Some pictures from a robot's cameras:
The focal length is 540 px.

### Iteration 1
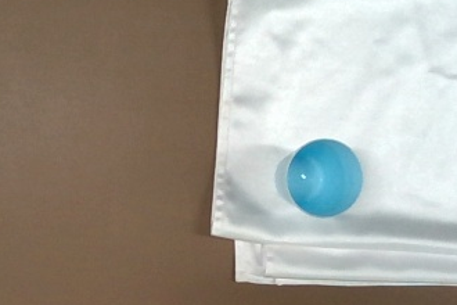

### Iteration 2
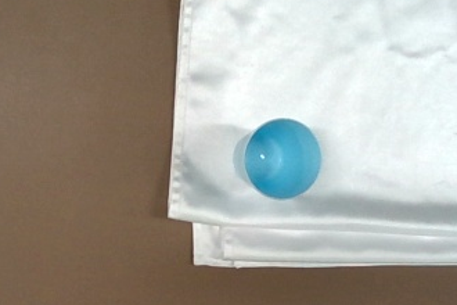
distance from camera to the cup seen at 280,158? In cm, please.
51.1 centimetres

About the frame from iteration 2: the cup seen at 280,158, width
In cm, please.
7.5 centimetres

